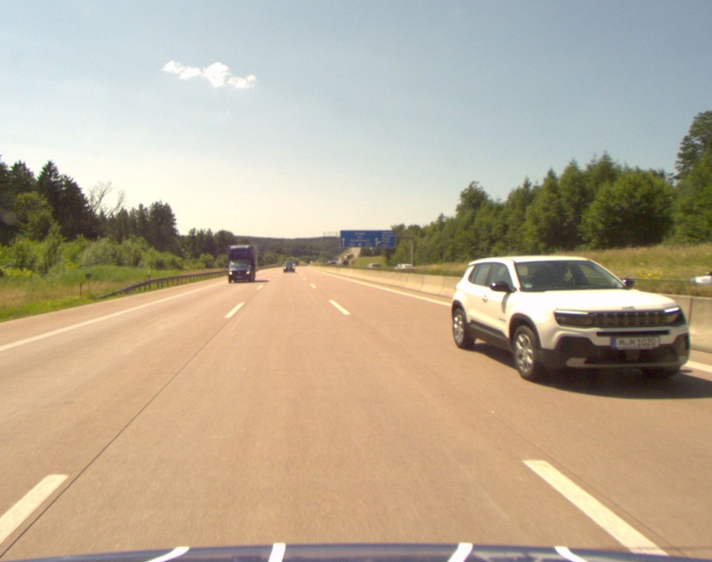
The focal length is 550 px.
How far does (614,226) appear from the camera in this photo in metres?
64.4

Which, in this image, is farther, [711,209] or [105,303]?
[711,209]

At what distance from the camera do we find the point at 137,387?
23.8 ft

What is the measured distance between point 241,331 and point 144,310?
8177 millimetres

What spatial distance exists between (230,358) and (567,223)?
235 feet

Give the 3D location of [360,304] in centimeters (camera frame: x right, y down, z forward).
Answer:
(-3, 88, 2086)

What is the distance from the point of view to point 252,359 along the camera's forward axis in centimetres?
933

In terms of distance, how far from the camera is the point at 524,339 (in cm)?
1090

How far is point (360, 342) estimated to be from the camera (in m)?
11.2

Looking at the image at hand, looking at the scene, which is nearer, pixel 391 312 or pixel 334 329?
pixel 334 329

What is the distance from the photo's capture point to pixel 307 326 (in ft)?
46.3

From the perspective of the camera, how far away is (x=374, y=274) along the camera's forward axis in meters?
42.0

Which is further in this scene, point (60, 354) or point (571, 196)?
point (571, 196)

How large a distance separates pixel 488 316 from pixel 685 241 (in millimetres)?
54224

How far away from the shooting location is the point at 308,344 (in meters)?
11.1

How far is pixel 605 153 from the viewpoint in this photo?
74.0 meters

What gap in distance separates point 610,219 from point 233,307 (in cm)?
5507

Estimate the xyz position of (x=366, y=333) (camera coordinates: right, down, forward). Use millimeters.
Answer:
(91, 1199, 12730)

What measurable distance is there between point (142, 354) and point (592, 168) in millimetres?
82184

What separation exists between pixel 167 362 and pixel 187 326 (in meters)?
5.29

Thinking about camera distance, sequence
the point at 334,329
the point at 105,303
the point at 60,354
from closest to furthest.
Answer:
the point at 60,354 → the point at 334,329 → the point at 105,303

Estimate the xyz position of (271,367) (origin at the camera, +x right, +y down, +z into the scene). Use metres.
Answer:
(-1.42, 1.38, 8.70)

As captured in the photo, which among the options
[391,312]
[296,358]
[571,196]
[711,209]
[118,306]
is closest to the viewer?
[296,358]
